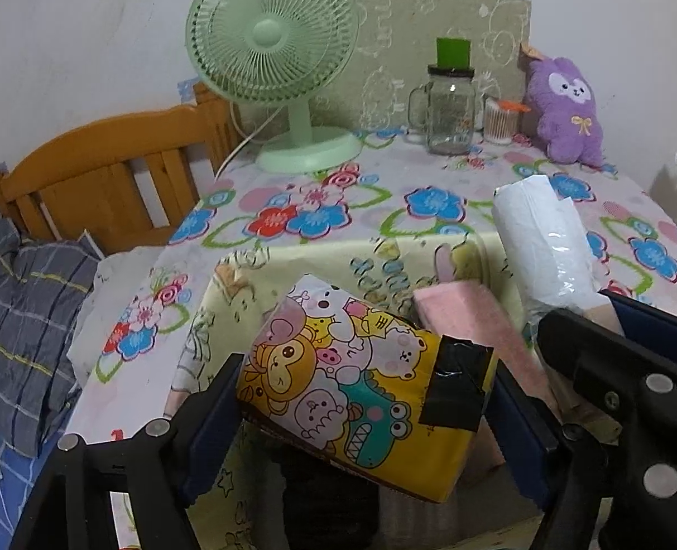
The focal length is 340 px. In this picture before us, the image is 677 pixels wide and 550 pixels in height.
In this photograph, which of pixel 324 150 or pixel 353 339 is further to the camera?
pixel 324 150

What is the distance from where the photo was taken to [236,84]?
377 mm

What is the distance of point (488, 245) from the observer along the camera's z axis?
172mm

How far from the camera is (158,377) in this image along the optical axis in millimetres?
240

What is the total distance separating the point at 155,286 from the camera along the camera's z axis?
0.33m

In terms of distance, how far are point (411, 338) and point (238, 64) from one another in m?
0.40

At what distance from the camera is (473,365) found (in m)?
0.10

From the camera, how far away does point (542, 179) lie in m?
0.11

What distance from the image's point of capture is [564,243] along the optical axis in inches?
3.87

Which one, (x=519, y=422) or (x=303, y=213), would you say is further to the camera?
(x=303, y=213)

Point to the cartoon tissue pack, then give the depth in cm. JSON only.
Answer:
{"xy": [359, 380], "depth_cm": 9.8}

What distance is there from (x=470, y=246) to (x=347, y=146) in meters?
0.39

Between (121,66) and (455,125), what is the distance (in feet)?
2.23

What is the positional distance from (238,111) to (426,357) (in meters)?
0.65

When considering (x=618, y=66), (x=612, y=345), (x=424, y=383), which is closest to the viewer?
(x=612, y=345)

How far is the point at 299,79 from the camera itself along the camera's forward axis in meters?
0.38

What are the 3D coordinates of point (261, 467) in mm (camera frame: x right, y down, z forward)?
(-45, 110, 171)

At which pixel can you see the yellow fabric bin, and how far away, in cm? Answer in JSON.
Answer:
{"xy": [224, 301], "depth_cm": 16.6}

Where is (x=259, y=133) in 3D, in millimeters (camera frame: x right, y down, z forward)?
(-161, -280, 632)

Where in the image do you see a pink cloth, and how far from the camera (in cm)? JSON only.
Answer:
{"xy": [475, 324], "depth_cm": 15.2}
